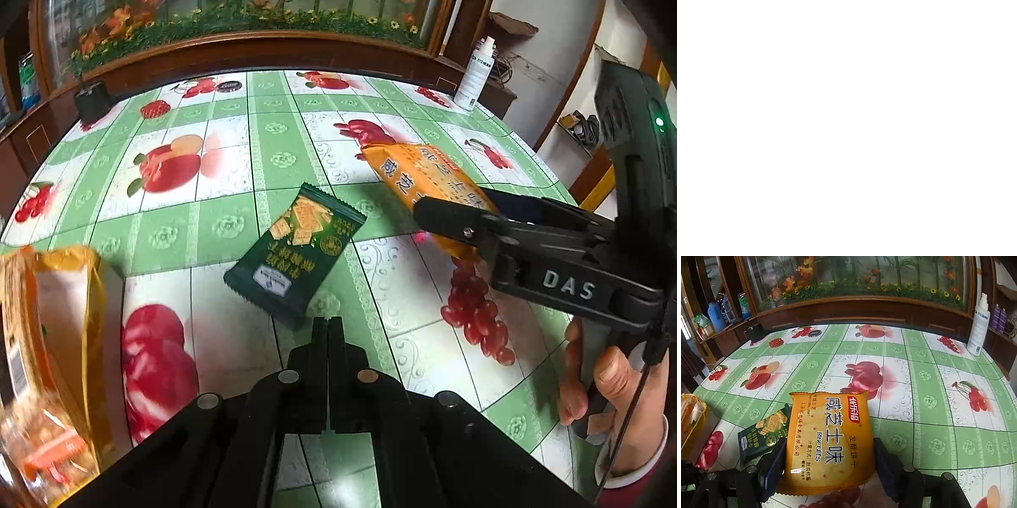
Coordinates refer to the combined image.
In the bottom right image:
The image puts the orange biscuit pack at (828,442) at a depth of 103 mm.
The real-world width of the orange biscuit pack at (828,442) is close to 64 mm.
